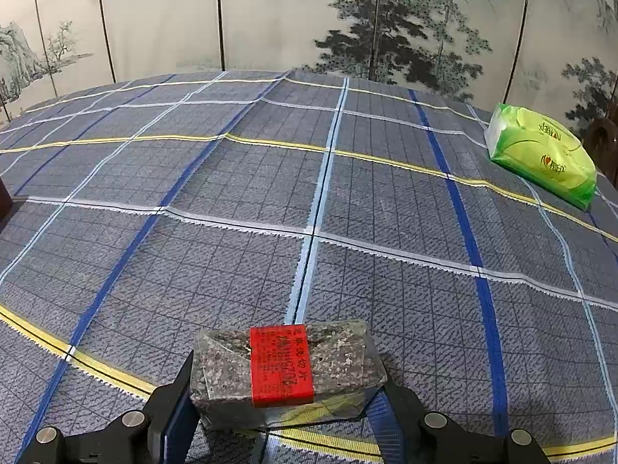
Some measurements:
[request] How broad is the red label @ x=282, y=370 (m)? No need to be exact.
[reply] The red label @ x=282, y=370: about 0.02 metres.
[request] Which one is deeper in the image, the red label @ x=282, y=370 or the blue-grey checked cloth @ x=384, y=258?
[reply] The blue-grey checked cloth is the farther one.
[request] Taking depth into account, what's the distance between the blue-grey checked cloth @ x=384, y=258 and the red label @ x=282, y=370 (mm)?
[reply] Estimated: 100 millimetres.
